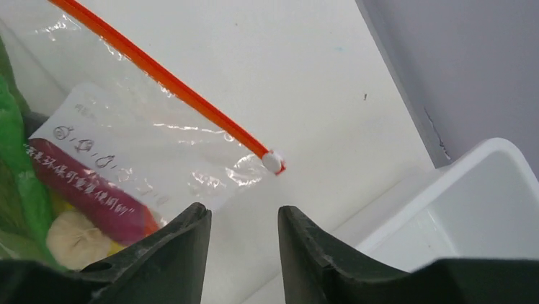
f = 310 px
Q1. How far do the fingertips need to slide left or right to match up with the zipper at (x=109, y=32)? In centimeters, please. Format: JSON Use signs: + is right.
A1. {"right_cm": -16.8}

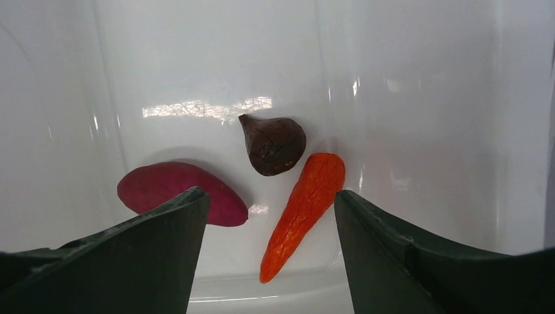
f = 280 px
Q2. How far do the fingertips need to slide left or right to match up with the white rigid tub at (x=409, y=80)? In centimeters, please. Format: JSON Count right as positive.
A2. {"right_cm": 11.8}

